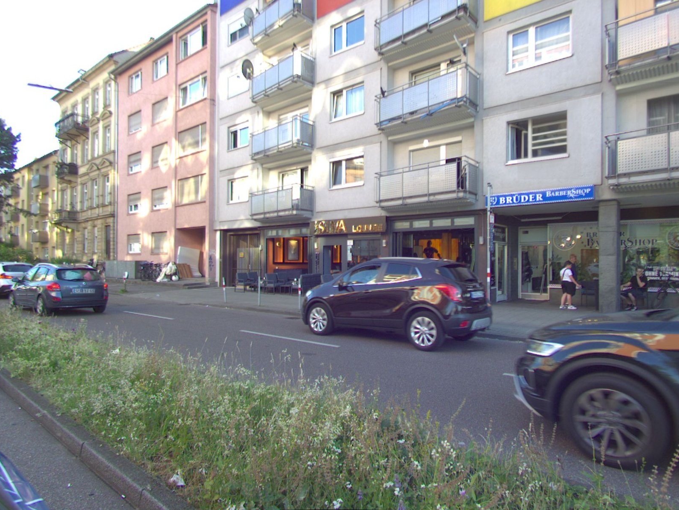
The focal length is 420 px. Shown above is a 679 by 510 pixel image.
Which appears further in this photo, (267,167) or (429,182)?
(267,167)

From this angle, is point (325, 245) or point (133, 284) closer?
point (325, 245)

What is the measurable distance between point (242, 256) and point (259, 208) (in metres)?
4.21

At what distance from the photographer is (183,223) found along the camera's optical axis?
2541 centimetres

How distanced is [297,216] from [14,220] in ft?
156

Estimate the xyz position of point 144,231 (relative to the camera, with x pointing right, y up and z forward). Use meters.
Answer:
(-13.59, 1.60, 29.36)

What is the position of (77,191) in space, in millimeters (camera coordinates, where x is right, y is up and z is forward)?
(-23456, 5542, 37660)

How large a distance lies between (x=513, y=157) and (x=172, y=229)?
20149 mm

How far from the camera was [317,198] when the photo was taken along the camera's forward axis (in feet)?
60.9

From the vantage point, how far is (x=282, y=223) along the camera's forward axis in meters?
20.1

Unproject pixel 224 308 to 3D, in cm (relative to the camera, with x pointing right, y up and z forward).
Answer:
(-413, -185, 1516)

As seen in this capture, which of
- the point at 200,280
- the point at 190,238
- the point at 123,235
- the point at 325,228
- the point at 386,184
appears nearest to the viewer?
the point at 386,184

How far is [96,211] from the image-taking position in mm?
34167

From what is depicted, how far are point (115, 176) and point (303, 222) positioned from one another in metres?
20.9

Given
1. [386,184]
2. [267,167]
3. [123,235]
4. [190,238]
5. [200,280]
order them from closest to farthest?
[386,184] < [267,167] < [200,280] < [190,238] < [123,235]

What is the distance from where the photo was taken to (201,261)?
2729cm

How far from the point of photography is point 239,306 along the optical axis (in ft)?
49.3

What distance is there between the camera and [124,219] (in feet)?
103

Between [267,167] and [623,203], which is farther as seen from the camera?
[267,167]

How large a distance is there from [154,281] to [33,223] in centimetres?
3119

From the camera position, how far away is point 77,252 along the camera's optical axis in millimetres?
37648

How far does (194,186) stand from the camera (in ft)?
81.8

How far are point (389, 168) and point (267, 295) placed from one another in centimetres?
760
